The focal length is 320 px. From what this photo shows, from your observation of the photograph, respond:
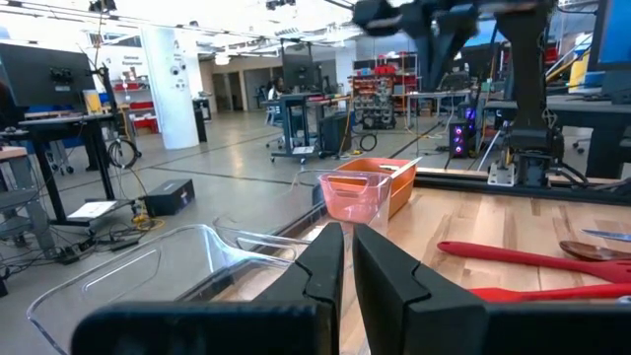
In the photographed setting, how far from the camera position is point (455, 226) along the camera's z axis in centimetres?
42.9

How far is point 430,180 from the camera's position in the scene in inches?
22.54

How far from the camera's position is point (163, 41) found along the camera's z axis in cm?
375.1

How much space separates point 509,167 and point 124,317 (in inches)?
26.16

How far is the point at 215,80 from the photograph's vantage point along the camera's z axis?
466.4 cm

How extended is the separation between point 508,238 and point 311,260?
0.397 m

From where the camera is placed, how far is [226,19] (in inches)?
162.90

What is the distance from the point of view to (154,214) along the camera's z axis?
2440mm

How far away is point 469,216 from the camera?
449 mm

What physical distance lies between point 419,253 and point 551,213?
0.671 feet

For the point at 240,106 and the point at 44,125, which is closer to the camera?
the point at 44,125

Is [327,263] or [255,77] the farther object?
[255,77]

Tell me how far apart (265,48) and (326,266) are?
15.818 feet

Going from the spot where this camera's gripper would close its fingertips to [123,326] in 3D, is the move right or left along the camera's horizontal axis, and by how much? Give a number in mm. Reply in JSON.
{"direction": "left", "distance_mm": 32}

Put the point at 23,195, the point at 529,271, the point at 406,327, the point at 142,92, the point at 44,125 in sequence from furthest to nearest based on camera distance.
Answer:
the point at 142,92, the point at 44,125, the point at 23,195, the point at 529,271, the point at 406,327

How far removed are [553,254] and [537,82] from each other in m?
0.345

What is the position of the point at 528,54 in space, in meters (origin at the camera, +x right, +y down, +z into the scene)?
(0.359, -0.214, 0.538)

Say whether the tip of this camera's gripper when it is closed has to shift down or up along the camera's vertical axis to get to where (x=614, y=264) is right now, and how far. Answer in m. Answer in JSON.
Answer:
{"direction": "down", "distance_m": 0.065}

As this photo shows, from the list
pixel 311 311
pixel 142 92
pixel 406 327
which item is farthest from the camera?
pixel 142 92

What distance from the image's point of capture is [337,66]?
4.135 m

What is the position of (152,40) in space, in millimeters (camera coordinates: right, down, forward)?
(-1941, -1631, 3700)

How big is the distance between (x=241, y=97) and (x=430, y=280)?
16.365ft

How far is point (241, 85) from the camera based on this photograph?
15.360ft

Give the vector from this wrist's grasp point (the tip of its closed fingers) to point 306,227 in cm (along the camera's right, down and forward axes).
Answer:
(-2.8, 5.0, 36.3)

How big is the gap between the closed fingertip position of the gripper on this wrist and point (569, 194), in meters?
0.509

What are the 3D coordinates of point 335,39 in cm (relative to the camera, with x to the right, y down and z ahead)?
(22.6, -182.4, 413.3)

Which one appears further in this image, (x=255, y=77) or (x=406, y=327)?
(x=255, y=77)
